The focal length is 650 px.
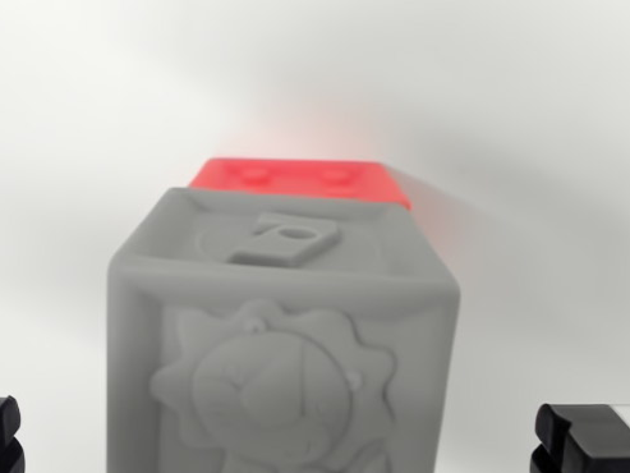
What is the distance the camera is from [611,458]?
9.1cm

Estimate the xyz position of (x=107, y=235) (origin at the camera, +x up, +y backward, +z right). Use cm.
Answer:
(0.0, -20.3, -6.6)

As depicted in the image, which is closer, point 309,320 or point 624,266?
point 309,320

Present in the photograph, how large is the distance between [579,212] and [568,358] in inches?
1.96

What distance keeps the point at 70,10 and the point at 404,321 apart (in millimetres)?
143

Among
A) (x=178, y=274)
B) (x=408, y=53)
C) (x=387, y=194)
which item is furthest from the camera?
(x=408, y=53)

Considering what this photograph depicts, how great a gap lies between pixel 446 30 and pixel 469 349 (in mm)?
102

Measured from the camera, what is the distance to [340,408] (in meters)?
0.105

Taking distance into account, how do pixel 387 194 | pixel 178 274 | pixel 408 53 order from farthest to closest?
1. pixel 408 53
2. pixel 387 194
3. pixel 178 274

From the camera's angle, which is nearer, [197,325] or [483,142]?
[197,325]

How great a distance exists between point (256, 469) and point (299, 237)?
4.3 cm

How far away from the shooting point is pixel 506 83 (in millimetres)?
195

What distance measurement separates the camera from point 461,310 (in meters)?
0.214

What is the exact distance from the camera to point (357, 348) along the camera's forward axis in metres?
0.103

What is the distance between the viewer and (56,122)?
0.194 m

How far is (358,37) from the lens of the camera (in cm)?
19.0

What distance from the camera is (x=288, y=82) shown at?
0.193 metres

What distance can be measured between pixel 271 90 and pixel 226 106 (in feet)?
0.047

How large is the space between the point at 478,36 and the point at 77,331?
0.511 feet

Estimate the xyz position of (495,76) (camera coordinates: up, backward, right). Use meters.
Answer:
(0.047, -0.194, 0.053)

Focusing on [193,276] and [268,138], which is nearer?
[193,276]

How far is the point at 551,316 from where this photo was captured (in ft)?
0.706

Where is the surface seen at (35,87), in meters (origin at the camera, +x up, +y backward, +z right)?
(0.044, -0.191, -0.083)
